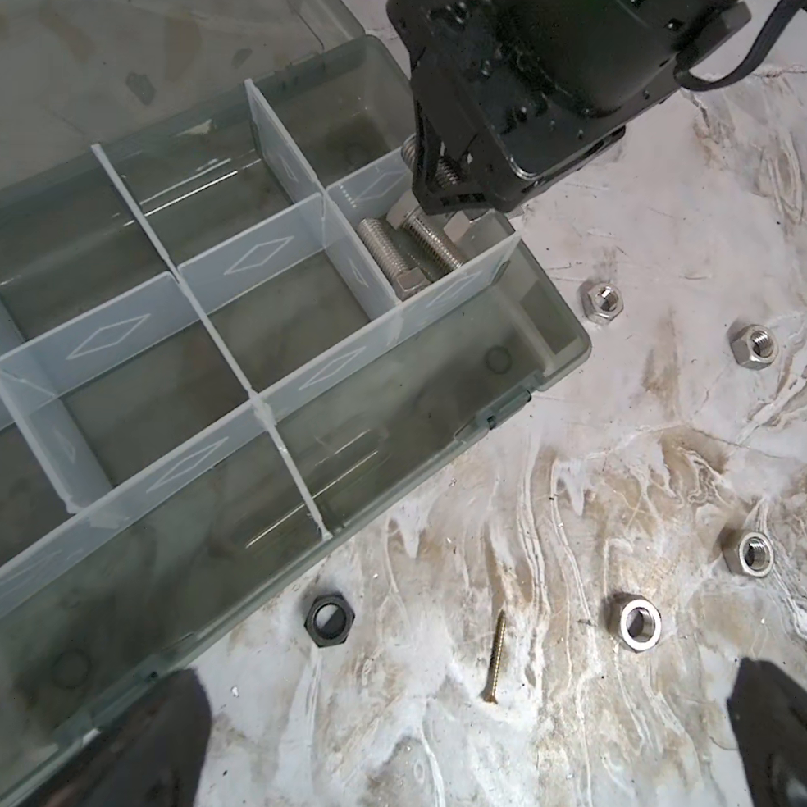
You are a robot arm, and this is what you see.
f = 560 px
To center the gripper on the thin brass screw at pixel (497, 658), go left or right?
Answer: right
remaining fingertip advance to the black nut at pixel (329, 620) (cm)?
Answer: 13.2
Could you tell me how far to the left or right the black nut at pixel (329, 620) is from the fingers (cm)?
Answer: left: 6.7
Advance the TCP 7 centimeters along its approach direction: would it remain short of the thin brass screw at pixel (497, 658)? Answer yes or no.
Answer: Yes
